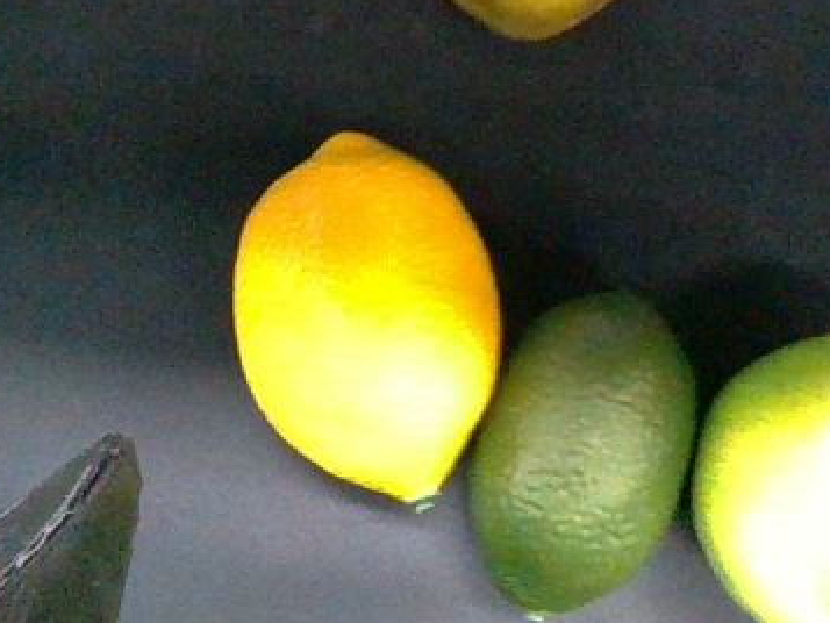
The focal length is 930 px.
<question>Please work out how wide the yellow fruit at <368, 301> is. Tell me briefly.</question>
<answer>It's about 6.9 cm across.</answer>
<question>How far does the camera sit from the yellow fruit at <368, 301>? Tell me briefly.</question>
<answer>Roughly 20.4 cm from the viewpoint.</answer>
